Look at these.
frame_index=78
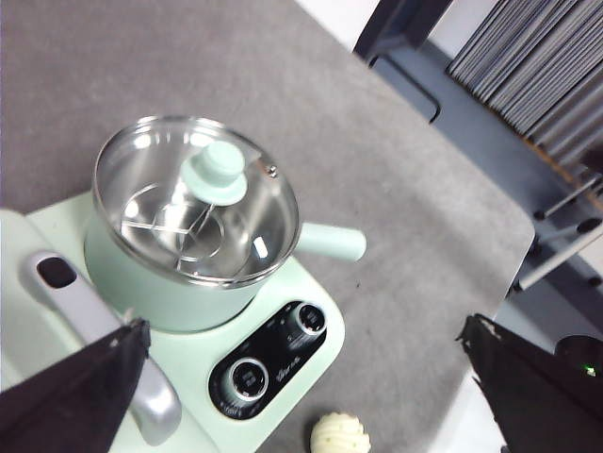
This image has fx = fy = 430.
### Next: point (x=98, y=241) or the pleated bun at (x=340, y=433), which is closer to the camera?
point (x=98, y=241)

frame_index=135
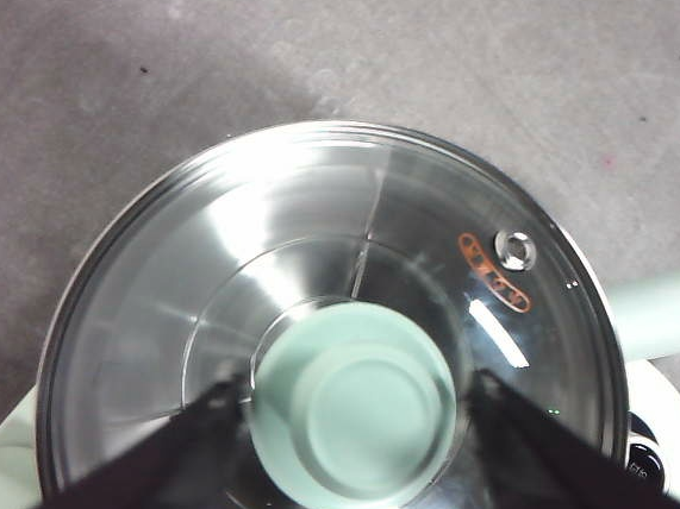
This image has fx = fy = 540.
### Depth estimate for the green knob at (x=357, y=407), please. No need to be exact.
0.10 m

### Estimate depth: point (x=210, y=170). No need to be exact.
0.15 m

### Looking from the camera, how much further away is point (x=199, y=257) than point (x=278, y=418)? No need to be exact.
0.04 m

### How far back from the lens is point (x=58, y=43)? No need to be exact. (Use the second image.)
0.30 m

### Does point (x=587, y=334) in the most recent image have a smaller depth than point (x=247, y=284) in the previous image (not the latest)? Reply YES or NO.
YES

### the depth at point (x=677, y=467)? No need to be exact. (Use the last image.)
0.24 m

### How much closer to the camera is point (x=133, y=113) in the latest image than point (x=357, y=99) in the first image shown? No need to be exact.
0.53 m

